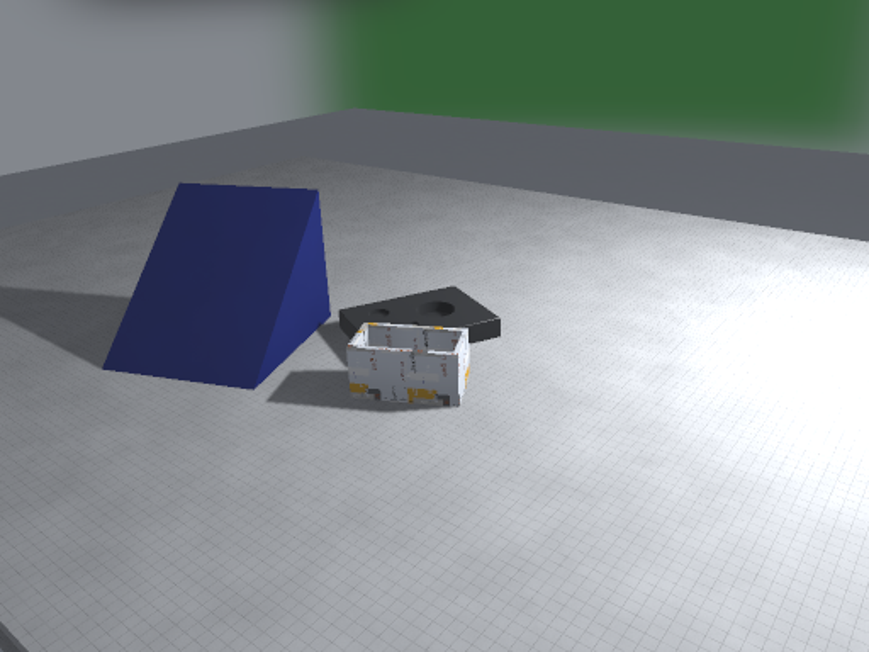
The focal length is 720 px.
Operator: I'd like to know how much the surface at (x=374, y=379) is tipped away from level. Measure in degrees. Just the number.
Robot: 90
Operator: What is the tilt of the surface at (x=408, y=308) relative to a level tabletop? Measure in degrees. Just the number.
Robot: 1
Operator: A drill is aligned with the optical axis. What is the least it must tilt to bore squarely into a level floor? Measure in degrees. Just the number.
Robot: 65
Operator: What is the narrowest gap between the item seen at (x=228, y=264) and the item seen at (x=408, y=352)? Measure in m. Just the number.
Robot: 0.084
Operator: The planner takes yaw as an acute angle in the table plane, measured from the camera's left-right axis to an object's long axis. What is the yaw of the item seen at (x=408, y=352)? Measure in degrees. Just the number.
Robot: 12
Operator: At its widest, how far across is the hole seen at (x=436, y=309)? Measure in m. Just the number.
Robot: 0.039
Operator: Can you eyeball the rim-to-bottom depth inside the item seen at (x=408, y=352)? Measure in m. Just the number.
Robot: 0.044
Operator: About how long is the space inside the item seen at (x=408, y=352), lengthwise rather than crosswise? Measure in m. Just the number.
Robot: 0.084
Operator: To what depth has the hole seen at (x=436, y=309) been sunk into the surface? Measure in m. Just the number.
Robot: 0.012
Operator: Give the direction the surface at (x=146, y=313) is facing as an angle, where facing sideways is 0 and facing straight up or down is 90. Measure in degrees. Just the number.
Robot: 50
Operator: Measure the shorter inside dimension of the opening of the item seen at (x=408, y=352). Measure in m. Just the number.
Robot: 0.041
